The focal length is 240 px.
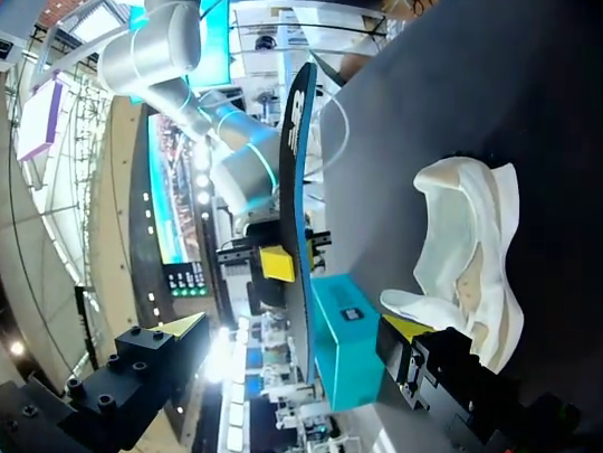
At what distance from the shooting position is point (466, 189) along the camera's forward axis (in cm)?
17.7

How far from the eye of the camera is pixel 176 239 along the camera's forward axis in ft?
19.286

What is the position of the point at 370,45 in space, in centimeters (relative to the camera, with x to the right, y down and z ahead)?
(59.6, -153.2, 150.8)

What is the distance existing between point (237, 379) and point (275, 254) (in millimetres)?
6649

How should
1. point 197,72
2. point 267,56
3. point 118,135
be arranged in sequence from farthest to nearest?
point 118,135
point 267,56
point 197,72

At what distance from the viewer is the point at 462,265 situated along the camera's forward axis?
0.777 ft

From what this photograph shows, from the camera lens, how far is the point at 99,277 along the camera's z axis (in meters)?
4.176

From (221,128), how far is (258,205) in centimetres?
23.3

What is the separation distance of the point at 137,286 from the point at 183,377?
6.469 meters

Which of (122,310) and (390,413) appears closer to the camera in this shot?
(390,413)

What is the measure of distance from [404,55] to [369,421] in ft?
11.506

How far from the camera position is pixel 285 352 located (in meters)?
5.381

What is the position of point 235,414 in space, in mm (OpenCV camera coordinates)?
(-1666, 4833, 4488)

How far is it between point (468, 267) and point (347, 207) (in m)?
0.622

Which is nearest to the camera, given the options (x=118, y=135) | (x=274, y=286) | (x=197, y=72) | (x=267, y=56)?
(x=274, y=286)

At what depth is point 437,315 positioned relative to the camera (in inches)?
6.85

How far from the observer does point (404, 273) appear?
17.63 inches

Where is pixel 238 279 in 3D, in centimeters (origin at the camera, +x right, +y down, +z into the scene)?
(-178.1, 148.7, 641.9)

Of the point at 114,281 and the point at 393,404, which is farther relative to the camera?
the point at 114,281

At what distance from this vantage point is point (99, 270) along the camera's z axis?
4.196 m

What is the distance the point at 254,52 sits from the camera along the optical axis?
1124mm

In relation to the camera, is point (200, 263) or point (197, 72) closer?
point (197, 72)

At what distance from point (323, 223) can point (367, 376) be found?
2.067 meters
